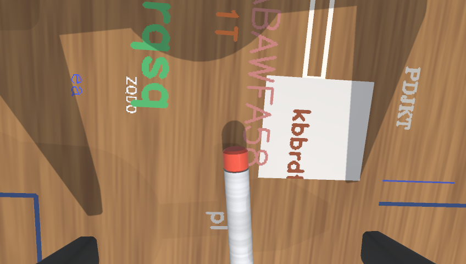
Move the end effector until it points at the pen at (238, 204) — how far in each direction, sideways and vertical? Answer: right 0.003 m; up 0.014 m
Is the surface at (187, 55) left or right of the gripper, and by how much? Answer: left 0.017 m
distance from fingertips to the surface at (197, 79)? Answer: approximately 0.068 m
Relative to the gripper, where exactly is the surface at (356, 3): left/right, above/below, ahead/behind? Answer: right 0.051 m; up 0.093 m; forward 0.026 m
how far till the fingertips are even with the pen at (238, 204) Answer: approximately 0.008 m
